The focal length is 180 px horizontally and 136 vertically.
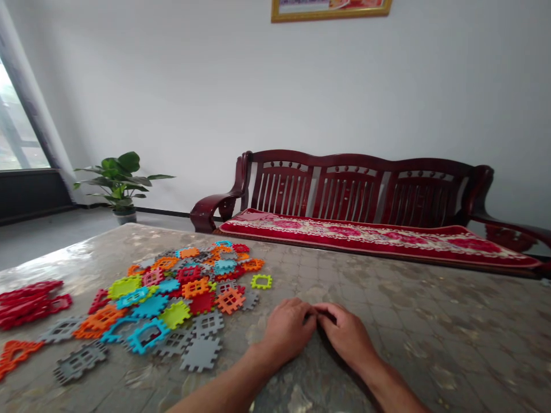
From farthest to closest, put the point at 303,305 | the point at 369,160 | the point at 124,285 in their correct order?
the point at 369,160 > the point at 124,285 > the point at 303,305

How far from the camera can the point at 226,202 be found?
48.09 inches

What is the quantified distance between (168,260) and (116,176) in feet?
5.022

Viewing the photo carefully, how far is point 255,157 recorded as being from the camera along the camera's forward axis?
1.439 meters

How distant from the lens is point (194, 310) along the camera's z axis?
37.9 centimetres

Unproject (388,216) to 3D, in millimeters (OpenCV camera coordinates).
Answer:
(850, 95, 1354)

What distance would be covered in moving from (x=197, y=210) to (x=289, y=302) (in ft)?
2.627

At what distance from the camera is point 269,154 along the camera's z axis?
141.4 cm

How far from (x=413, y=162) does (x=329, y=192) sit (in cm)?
62.7

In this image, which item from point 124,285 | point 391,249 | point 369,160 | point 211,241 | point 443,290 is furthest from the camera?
point 369,160

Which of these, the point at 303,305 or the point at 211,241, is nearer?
the point at 303,305

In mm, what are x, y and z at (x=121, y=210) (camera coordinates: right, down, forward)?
(-1455, 46, 1728)

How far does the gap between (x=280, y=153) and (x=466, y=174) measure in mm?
1298

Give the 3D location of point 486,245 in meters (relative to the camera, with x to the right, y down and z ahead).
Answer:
(1.229, 0.301, 1.043)

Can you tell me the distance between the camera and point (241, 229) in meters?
1.026

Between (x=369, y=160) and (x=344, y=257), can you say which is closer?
(x=344, y=257)

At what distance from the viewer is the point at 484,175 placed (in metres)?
1.132

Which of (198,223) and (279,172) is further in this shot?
(279,172)

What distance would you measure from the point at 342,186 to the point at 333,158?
0.928ft

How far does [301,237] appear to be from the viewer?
3.202 ft

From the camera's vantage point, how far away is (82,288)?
1.451 feet

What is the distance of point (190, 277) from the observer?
45.5cm

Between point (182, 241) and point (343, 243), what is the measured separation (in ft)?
2.426
